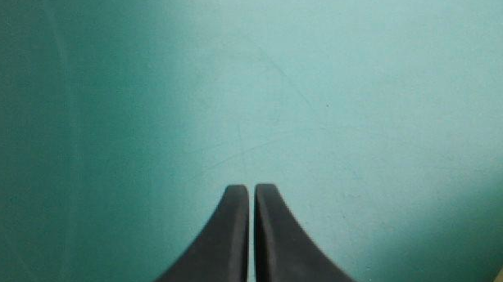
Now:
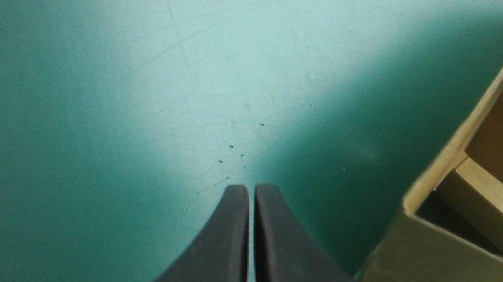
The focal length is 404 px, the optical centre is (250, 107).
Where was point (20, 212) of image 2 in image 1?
[100, 272]
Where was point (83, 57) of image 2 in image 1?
[170, 156]
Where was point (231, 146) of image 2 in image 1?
hidden
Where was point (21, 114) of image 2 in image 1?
[118, 193]
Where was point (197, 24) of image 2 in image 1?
[257, 141]
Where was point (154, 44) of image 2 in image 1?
[222, 152]
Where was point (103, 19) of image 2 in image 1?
[189, 130]
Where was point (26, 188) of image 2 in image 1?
[109, 253]
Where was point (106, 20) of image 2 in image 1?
[191, 131]
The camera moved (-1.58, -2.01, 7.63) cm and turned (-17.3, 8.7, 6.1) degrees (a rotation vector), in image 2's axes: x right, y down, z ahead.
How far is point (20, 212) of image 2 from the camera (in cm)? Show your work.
Same point in image 1: (100, 272)
Lens distortion: small
With the camera's turn undone = (100, 272) rotated by (17.3, -8.7, -6.1) degrees = (53, 165)
Parallax in y = 165 − 212 = -47 px
Pixels from centre = 165 − 107 = 58 px
Depth = (focal length × move down − pixels from centre × move ahead) ÷ parallax = (404 × (-2.01) − 58 × 7.63) ÷ (-47) = (-812.04 − 442.54) ÷ (-47) = -1254.58 ÷ (-47) = 26.7 cm
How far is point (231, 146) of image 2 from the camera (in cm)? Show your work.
Same point in image 1: hidden, so can't triangulate
Estimated depth ≈ 30.7 cm
